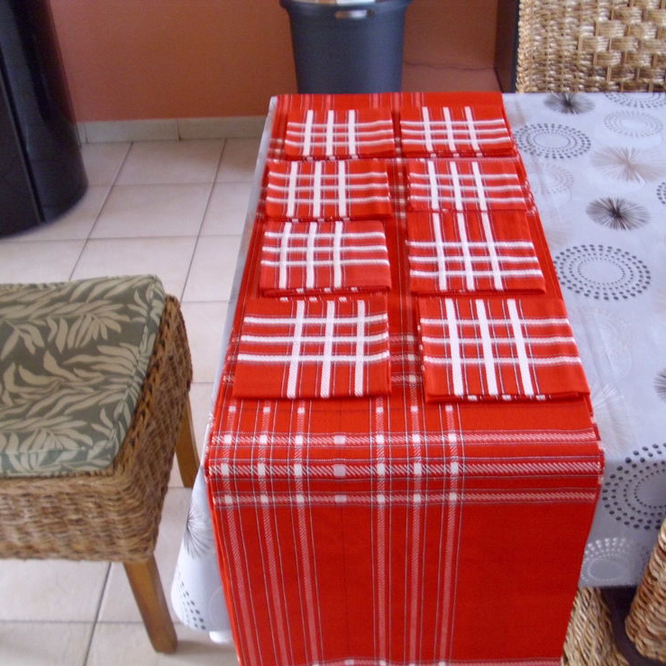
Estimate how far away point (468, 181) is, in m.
1.422
